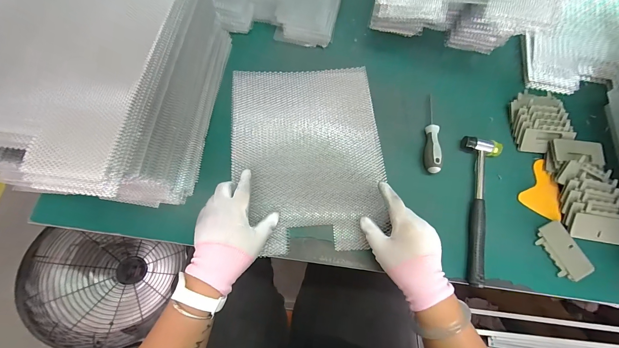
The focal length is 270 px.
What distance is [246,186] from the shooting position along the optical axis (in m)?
0.386

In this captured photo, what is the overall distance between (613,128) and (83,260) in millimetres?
1212

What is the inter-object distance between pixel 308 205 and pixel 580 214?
429 mm

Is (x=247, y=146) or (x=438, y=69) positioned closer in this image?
(x=247, y=146)

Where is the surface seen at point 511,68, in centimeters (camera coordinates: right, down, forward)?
(40.2, -21.0, 53.0)

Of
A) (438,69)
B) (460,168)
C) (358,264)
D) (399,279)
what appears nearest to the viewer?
(399,279)

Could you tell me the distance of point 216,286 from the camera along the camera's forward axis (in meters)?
0.327

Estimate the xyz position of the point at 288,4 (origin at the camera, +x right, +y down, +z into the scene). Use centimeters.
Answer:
(-4.1, -32.9, 51.8)

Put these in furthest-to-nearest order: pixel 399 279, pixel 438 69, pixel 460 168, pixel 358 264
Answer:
1. pixel 438 69
2. pixel 460 168
3. pixel 358 264
4. pixel 399 279

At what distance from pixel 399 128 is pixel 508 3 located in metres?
0.232

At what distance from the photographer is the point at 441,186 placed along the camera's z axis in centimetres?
46.4

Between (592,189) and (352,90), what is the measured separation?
41.5 cm

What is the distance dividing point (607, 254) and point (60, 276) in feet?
3.794

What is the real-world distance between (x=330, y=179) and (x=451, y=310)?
0.804 ft

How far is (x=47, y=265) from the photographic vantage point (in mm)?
690

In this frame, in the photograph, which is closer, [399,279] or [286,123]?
[399,279]

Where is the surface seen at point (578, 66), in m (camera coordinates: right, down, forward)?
(0.515, -0.205, 0.511)

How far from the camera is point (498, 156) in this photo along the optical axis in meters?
0.467

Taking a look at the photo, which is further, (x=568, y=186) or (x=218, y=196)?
(x=568, y=186)

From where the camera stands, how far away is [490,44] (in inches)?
20.22

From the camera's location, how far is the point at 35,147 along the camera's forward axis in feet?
0.921

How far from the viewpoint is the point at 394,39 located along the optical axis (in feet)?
1.805

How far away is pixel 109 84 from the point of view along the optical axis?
377mm
